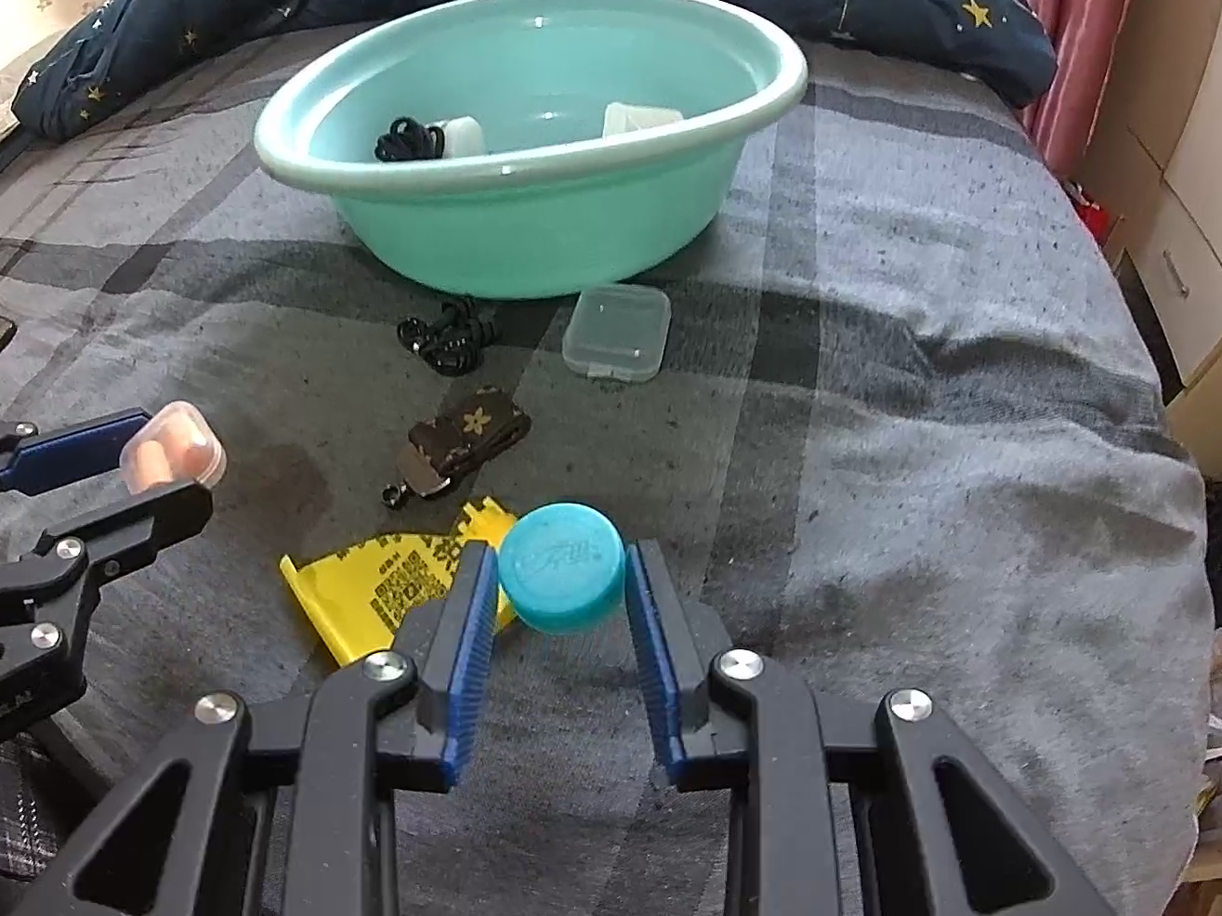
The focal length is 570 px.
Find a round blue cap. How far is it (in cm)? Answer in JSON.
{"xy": [564, 552], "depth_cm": 12.5}
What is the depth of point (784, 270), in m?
0.26
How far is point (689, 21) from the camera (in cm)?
28.2
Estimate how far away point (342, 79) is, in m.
0.28
